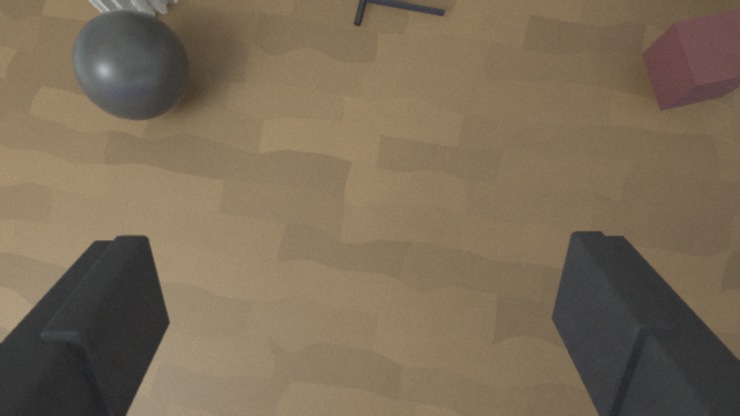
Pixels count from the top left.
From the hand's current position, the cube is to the right.
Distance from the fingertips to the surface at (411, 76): 12.9 cm.
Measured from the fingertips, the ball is 12.9 cm away.
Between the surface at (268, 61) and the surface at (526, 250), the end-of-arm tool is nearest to the surface at (526, 250).
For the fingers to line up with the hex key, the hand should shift 1.6 cm right.
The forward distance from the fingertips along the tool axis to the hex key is 14.6 cm.
